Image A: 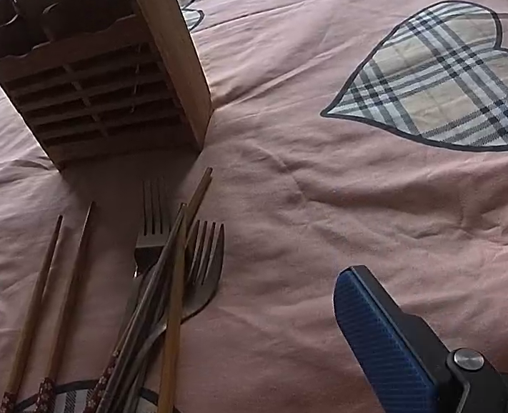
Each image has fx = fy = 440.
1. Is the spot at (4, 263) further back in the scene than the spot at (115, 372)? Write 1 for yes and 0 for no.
1
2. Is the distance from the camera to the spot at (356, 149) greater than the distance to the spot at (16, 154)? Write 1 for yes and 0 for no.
0
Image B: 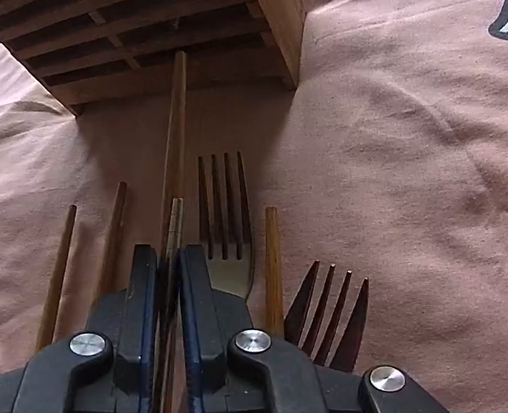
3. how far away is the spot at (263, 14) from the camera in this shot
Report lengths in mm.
Close to 158 mm.
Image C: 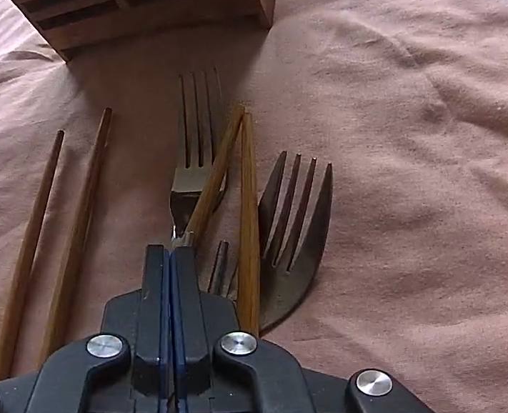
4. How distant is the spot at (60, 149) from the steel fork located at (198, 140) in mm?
75 mm
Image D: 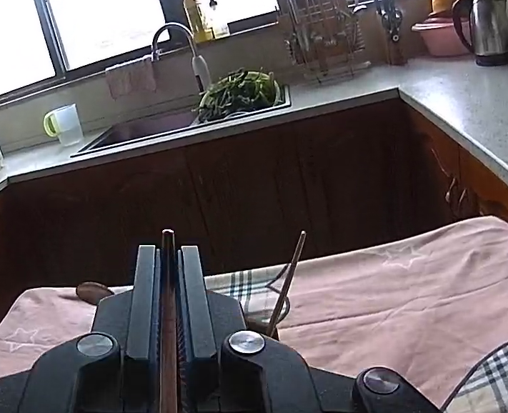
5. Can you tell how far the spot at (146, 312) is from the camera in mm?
I'd say 90 mm.
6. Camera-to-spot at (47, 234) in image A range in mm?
That's 305 mm.
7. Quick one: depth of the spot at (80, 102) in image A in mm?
Approximately 307 mm.
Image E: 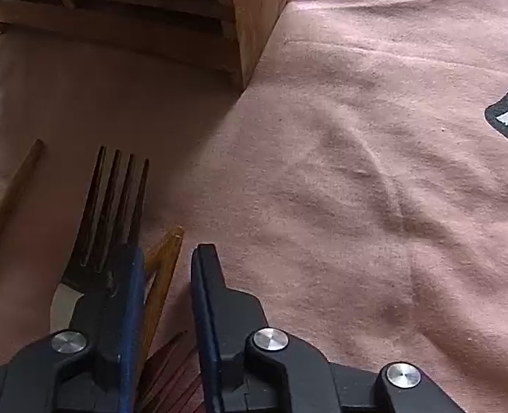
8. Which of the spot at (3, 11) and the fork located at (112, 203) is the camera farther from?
The spot at (3, 11) is the more distant one.
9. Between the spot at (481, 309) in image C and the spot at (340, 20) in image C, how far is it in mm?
I get 139 mm.
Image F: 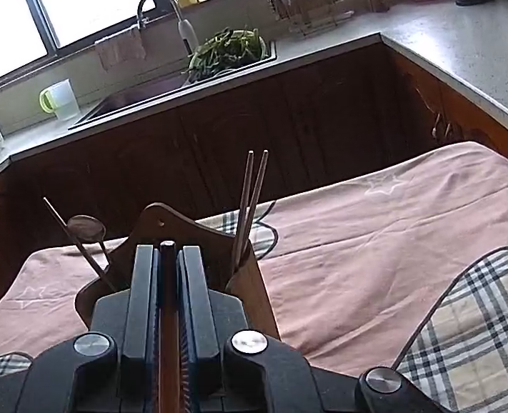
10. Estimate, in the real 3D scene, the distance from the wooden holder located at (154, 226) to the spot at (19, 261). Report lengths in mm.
The distance is about 1349 mm.
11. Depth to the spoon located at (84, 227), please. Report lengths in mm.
About 373 mm from the camera.
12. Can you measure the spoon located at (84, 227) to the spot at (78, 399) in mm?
330 mm
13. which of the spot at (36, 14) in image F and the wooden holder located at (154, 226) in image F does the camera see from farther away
The spot at (36, 14) in image F is more distant.
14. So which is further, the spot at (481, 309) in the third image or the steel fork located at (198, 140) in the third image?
The steel fork located at (198, 140) in the third image.
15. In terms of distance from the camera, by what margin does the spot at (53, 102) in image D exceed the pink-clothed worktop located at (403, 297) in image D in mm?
The spot at (53, 102) in image D is 1396 mm farther back.
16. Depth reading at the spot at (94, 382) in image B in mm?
The camera is 76 mm from the spot at (94, 382) in image B.
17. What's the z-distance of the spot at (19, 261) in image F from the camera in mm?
Approximately 1456 mm.
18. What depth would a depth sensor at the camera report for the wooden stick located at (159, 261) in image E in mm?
I'd estimate 128 mm.
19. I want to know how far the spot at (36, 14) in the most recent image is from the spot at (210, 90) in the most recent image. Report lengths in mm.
Around 1269 mm.
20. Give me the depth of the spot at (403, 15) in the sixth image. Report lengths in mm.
That's 1369 mm.
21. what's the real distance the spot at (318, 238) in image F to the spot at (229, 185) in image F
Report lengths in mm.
About 984 mm apart.
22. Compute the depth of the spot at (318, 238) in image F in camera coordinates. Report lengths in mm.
Estimated at 565 mm.
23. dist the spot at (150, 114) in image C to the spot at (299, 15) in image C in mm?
About 87 mm apart.
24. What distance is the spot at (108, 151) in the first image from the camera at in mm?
That's 343 mm.
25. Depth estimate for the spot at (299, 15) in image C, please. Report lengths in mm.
Maybe 200 mm.
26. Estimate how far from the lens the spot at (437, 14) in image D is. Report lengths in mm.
Around 1477 mm.
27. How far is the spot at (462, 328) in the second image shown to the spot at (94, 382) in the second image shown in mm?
Looks like 103 mm.
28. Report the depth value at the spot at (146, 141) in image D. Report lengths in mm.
Roughly 1430 mm from the viewpoint.
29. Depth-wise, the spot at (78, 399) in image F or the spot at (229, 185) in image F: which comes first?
Pretty sure it's the spot at (78, 399) in image F.
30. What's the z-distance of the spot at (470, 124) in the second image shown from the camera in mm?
It's about 150 mm away.
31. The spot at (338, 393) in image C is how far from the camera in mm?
About 80 mm from the camera.
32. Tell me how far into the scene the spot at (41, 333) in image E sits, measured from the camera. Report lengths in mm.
Around 124 mm.
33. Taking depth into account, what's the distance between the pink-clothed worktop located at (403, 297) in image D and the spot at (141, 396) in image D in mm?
Close to 497 mm.
